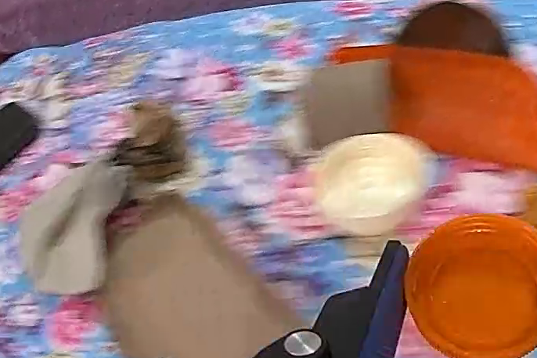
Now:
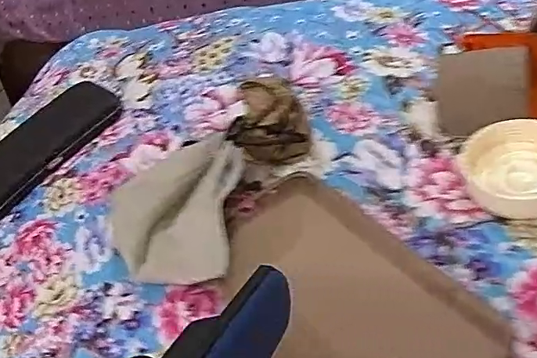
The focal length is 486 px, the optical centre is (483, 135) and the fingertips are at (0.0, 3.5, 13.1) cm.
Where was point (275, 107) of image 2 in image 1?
[153, 128]
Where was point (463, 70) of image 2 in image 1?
[331, 85]
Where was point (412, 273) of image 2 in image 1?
[248, 290]
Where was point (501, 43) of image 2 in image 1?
[366, 56]
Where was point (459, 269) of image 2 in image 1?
[292, 286]
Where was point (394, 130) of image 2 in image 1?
[268, 145]
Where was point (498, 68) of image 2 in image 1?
[361, 82]
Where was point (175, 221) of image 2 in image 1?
[65, 238]
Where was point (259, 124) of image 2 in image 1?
[137, 146]
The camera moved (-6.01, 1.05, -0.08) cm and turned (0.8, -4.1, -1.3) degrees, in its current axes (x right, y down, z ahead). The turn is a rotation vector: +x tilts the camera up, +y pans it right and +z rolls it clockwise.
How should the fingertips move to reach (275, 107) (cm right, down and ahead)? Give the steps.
In image 1: (153, 128)
Lens distortion: too large to triangulate
Depth by eye ≈ 25.1 cm
Right of the camera ≈ -11.5 cm
Down from the camera ≈ -1.5 cm
From the fingertips = (right, down, depth) - fingertips = (-11.5, -1.5, 25.1) - (0.0, 3.5, 13.1) = (-11.5, -5.0, 12.0) cm
Between the fingers? no
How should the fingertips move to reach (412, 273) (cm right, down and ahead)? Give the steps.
In image 1: (248, 290)
Lens distortion: too large to triangulate
Depth by eye ≈ 19.8 cm
Right of the camera ≈ -3.0 cm
Down from the camera ≈ 5.8 cm
From the fingertips = (right, down, depth) - fingertips = (-3.0, 5.8, 19.8) - (0.0, 3.5, 13.1) = (-3.0, 2.3, 6.7) cm
Between the fingers? no
